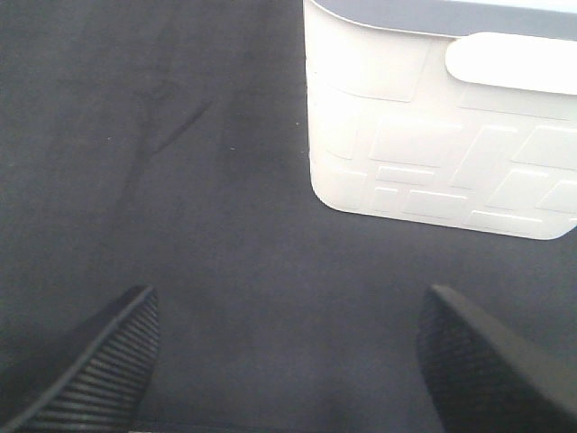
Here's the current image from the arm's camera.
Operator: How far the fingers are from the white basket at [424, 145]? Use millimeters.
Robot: 187 mm.
